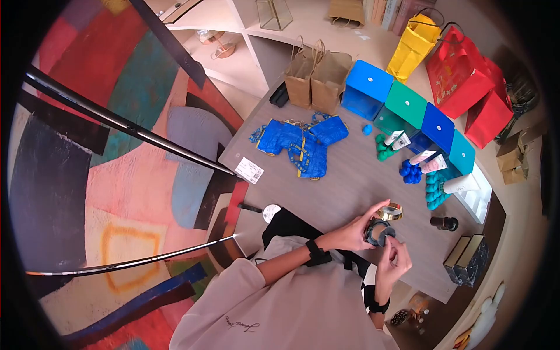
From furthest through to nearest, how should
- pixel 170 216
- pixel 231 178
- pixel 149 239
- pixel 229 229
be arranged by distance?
pixel 229 229
pixel 231 178
pixel 170 216
pixel 149 239

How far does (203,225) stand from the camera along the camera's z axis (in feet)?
2.576

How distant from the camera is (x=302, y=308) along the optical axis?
23.7cm

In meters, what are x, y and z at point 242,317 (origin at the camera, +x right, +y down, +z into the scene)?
(-0.060, 0.223, 0.209)

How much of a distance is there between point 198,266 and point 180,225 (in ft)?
0.730

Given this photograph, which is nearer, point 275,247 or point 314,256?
point 314,256

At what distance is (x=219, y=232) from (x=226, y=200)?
19.5 cm

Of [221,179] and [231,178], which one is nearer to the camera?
[221,179]

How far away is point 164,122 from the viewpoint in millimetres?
447

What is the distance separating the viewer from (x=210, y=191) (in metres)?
0.776

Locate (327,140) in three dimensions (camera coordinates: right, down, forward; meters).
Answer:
(0.128, -0.095, 0.472)

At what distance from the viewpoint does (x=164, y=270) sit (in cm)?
49.0

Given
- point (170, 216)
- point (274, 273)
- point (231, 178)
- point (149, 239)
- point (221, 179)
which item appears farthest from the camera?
point (231, 178)

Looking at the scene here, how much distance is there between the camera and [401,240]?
0.428 metres

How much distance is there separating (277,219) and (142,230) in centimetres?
52.3

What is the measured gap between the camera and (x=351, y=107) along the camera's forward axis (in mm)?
507

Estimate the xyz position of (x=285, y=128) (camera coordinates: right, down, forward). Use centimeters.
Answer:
(1.4, -13.2, 50.2)

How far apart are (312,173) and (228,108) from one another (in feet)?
2.327

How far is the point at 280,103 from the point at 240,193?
0.724 m

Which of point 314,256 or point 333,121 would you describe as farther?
point 333,121

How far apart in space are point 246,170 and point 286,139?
0.152 m

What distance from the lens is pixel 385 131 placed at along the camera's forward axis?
1.551 ft

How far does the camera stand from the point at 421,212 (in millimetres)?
420
